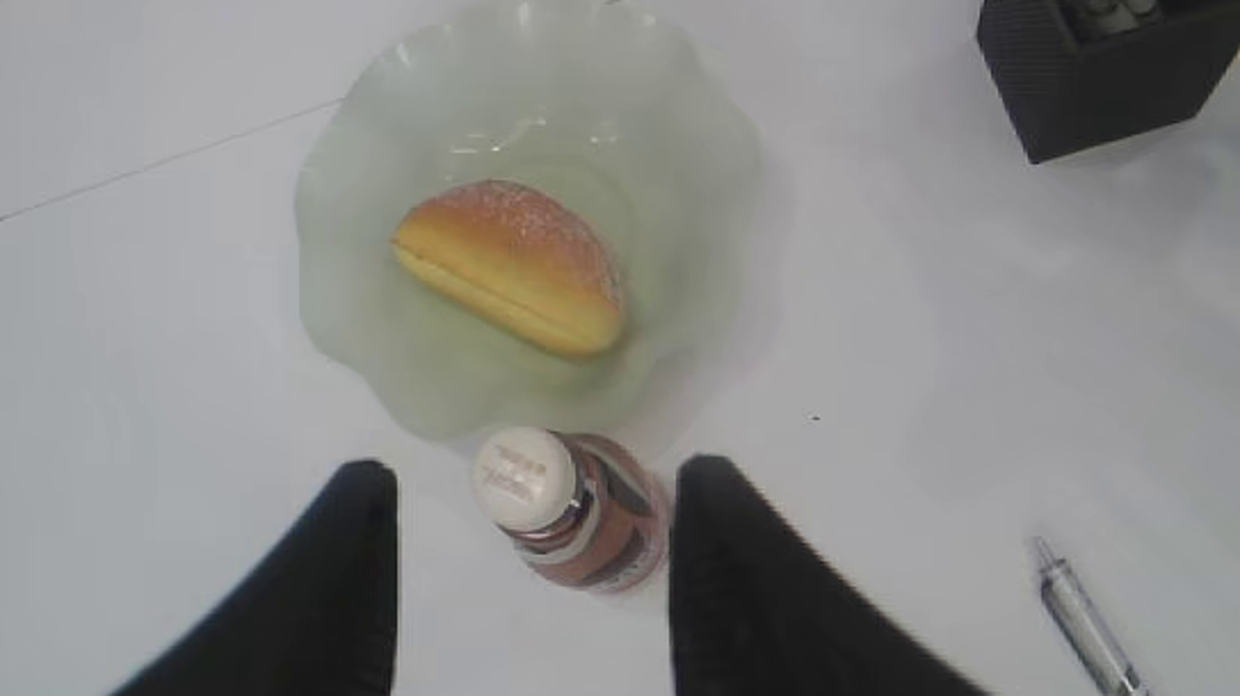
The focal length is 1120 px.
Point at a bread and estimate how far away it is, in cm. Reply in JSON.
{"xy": [505, 252], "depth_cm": 48.8}
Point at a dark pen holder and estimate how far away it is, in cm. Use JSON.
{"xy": [1081, 92], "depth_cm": 43.9}
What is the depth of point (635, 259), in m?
0.535
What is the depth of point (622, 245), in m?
0.540
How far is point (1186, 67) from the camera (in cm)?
43.8
